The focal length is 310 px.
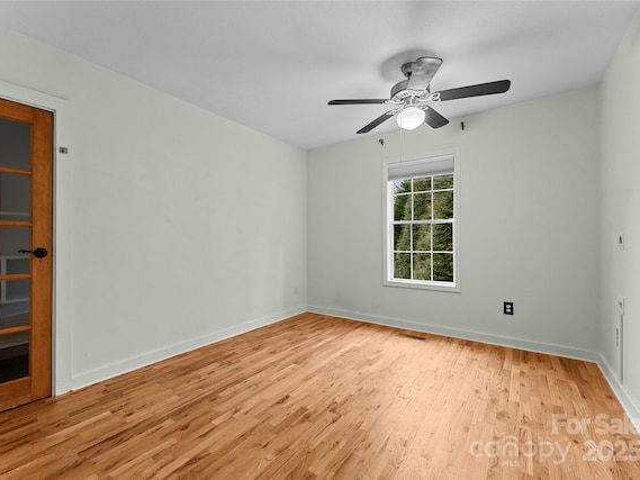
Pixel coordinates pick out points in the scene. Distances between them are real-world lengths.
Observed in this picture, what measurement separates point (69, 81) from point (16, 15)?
480 mm

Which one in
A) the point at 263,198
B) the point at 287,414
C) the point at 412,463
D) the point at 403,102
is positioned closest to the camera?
the point at 412,463

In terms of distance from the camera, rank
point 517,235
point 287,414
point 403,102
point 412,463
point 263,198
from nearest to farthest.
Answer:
point 412,463 → point 287,414 → point 403,102 → point 517,235 → point 263,198

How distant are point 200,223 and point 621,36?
3889 mm

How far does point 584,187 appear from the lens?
3169mm

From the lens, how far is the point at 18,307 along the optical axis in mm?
2159

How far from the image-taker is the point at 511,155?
3518 mm

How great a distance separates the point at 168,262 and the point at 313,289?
2473 mm

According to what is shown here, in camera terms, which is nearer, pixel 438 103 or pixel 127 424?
pixel 127 424

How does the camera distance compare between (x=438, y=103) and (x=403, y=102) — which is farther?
(x=438, y=103)

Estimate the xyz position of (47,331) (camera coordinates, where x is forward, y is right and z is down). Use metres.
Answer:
(2.28, -2.06, 0.69)

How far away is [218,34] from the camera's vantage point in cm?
222

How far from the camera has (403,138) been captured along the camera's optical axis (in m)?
4.21

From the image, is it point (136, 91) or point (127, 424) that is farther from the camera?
point (136, 91)

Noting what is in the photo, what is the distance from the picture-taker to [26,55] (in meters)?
2.18

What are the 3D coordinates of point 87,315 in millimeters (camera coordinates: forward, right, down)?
(2490, -1917, 619)

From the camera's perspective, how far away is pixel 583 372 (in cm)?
284

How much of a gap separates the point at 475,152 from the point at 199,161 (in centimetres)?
316

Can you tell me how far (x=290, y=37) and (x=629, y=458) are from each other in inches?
130

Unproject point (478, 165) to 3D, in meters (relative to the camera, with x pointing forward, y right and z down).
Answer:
(3.70, 1.83, -0.86)

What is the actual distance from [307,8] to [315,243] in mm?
3406

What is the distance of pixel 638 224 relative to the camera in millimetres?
2130

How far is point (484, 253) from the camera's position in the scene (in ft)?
12.1
